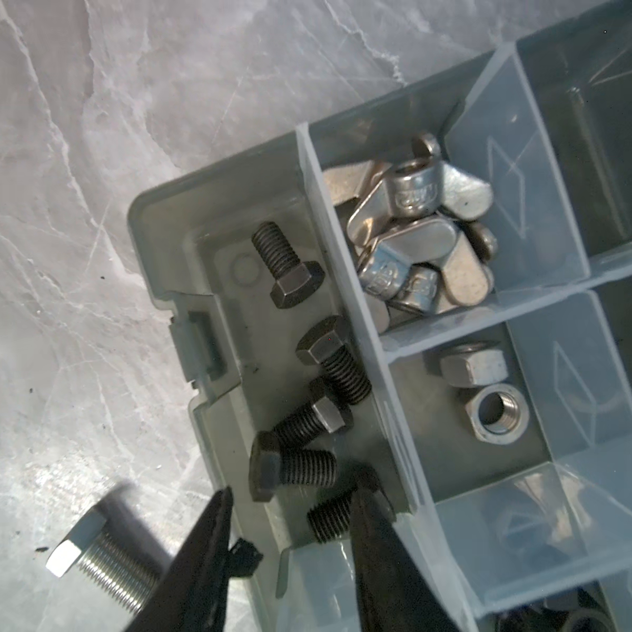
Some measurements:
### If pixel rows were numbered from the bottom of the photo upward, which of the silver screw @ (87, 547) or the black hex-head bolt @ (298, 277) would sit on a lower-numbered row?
the silver screw

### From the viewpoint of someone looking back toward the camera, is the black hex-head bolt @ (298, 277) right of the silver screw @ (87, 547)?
no

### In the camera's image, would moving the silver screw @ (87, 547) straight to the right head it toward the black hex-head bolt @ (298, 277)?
yes

